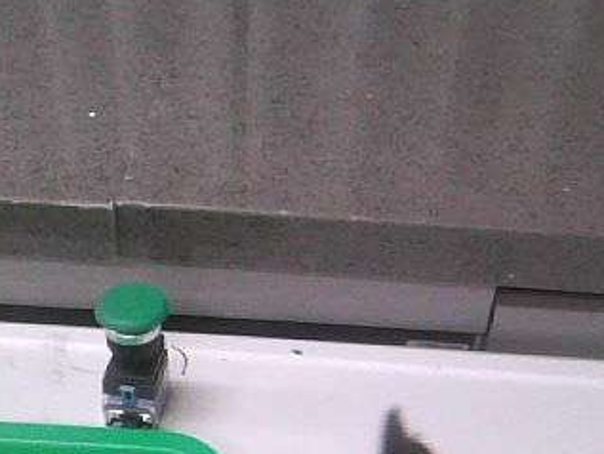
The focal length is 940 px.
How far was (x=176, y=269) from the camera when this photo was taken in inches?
22.02

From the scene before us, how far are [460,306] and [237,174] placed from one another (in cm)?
15.8

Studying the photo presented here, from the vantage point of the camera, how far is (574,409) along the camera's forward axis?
544 mm

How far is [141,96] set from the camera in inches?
25.51

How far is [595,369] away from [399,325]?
0.392ft

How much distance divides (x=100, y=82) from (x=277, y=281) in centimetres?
21.1

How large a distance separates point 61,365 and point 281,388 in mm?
131

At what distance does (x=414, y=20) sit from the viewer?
2.632 feet

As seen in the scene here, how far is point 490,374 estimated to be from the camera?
566 millimetres

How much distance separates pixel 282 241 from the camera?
53.7cm

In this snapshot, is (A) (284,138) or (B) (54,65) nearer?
(A) (284,138)

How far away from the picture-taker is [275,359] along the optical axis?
56.6 cm

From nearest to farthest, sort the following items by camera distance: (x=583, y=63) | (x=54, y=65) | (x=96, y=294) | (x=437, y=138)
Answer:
(x=96, y=294), (x=437, y=138), (x=54, y=65), (x=583, y=63)

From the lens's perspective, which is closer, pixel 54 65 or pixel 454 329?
pixel 454 329

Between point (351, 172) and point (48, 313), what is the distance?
20.9 cm

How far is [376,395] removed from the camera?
543mm

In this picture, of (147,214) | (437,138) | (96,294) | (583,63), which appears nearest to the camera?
(147,214)

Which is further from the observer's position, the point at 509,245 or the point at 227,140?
the point at 227,140

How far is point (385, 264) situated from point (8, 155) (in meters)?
0.238

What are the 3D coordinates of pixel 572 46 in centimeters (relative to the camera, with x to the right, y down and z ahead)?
(21.5, -14.3, 77.1)

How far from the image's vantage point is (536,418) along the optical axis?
53.6 centimetres

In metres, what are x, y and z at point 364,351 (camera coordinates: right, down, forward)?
(0.039, 0.077, 0.576)

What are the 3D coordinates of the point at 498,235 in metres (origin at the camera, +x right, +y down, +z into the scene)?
(0.109, 0.005, 0.532)
